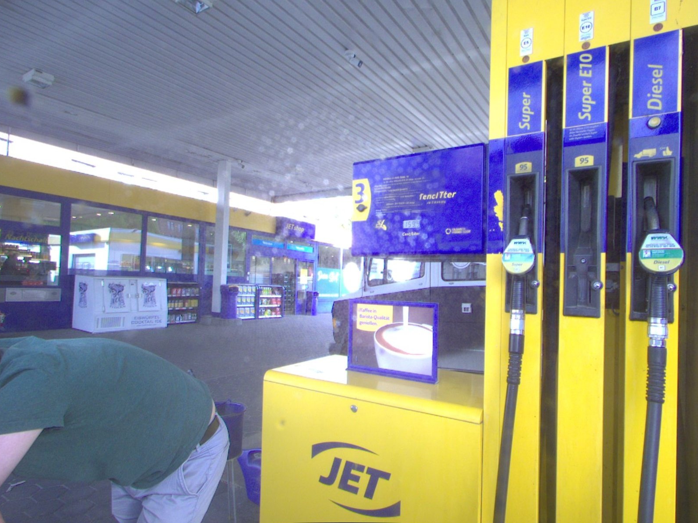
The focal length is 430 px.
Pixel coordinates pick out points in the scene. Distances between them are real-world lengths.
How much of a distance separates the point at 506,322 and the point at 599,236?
13.1ft

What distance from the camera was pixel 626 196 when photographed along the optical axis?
1.06 meters

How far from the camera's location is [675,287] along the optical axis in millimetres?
1045

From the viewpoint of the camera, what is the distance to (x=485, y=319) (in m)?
5.13

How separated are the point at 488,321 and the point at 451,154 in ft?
14.0

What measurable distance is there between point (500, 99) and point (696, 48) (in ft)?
1.69

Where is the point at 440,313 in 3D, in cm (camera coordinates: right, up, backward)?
(123, -65, -550)

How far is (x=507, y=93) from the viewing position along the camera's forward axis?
3.88 ft

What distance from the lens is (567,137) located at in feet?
4.45

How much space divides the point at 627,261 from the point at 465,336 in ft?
14.3

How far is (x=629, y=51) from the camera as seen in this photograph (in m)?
1.05

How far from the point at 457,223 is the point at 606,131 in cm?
43

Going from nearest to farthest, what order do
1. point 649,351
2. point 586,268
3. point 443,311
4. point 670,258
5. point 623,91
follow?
point 670,258 < point 586,268 < point 623,91 < point 649,351 < point 443,311

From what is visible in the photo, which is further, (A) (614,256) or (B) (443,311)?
(B) (443,311)

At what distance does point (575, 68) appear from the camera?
3.59 ft

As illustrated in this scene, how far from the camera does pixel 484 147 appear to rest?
1407 mm

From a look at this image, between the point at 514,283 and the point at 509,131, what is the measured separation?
1.53 feet

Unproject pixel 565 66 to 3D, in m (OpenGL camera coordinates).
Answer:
(0.57, 0.48, -1.11)

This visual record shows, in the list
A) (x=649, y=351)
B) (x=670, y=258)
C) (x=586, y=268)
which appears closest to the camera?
(x=670, y=258)

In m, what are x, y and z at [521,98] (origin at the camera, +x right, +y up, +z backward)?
(0.48, 0.42, -1.17)

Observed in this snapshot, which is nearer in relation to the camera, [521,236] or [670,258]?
[670,258]

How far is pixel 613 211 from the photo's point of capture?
1157 millimetres

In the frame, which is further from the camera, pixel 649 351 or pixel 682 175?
pixel 649 351
